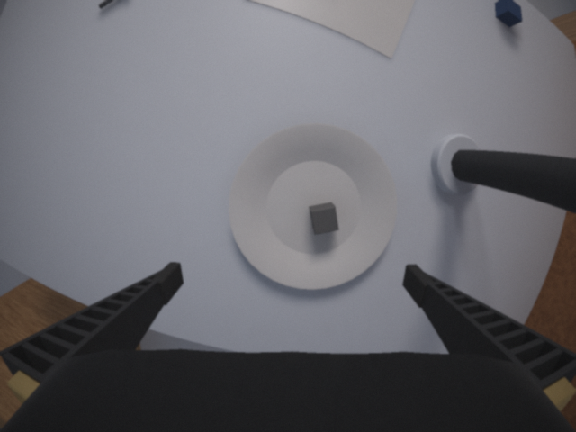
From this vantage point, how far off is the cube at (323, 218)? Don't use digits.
Three hundred seventeen millimetres.
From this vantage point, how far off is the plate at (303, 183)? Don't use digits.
Three hundred thirty-nine millimetres.
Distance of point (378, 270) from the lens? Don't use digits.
Three hundred seventy-two millimetres.
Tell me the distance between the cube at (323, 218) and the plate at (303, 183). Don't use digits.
Fifty-five millimetres.
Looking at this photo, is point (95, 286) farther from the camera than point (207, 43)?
Yes.
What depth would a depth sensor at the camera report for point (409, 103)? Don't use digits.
Three hundred sixteen millimetres.
